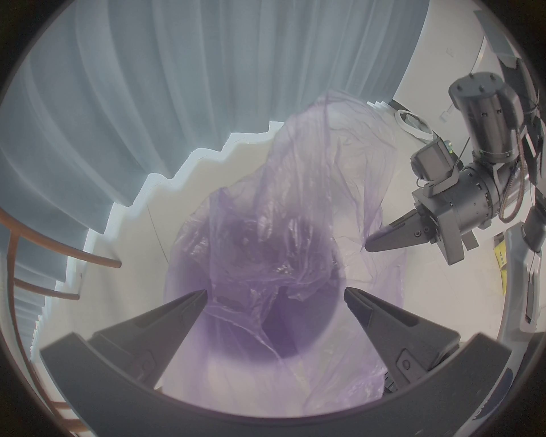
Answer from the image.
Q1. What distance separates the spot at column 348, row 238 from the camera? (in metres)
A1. It's about 0.446 metres away.

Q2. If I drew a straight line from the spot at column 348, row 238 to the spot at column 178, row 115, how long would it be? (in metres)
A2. ~0.697 metres

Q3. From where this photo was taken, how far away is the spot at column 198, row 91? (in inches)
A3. Approximately 12.6 inches.

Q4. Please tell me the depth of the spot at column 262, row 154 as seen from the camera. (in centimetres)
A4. 57.9 centimetres or so.

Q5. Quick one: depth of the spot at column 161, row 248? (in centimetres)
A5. 39.2 centimetres, roughly.

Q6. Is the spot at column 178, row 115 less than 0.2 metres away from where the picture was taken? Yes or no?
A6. No

